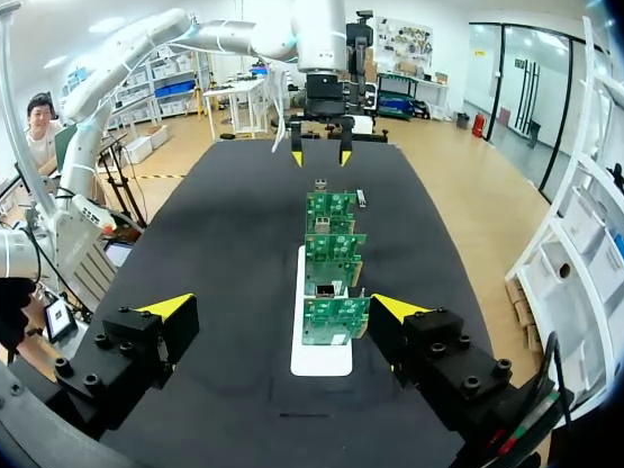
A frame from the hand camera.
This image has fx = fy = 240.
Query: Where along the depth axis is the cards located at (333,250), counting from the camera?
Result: Depth: 26 centimeters.
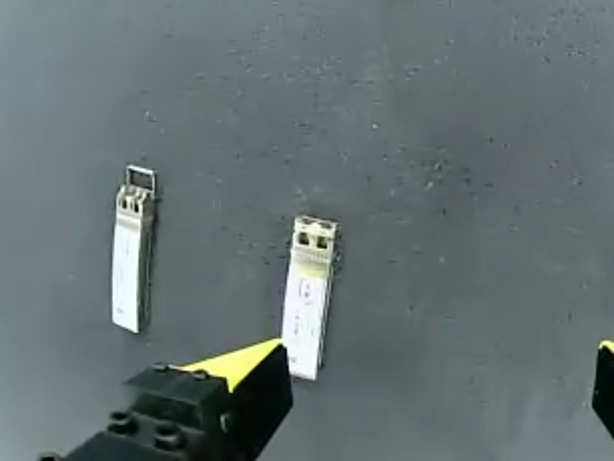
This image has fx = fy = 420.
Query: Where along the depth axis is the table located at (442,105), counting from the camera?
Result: Depth: 13 centimeters.
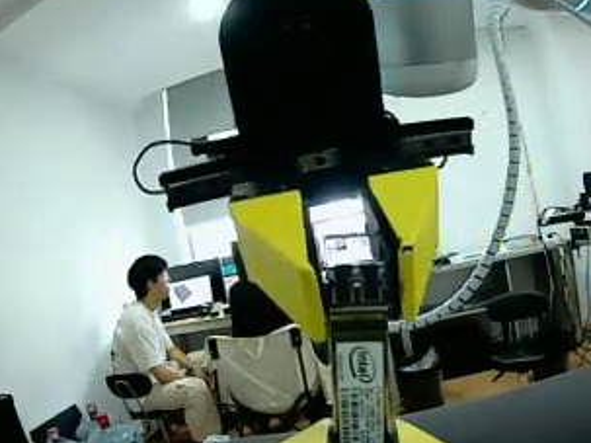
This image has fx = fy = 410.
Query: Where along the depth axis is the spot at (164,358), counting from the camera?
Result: Depth: 202 centimeters.
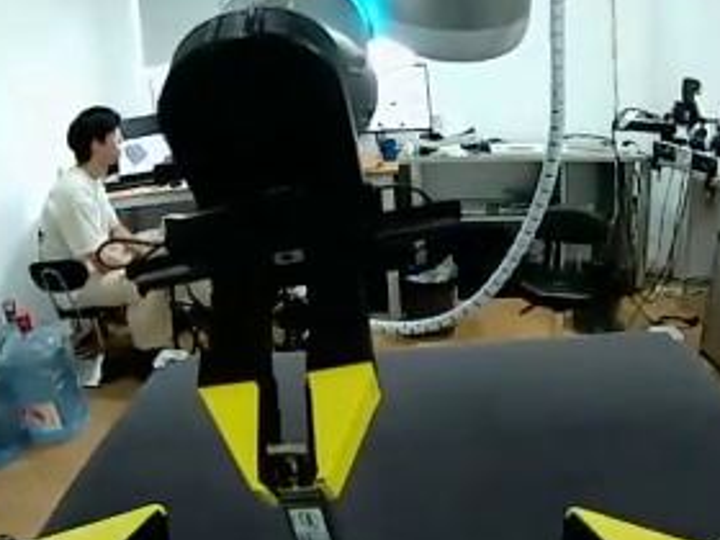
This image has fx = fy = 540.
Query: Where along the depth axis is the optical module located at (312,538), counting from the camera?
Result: Depth: 17 centimeters.
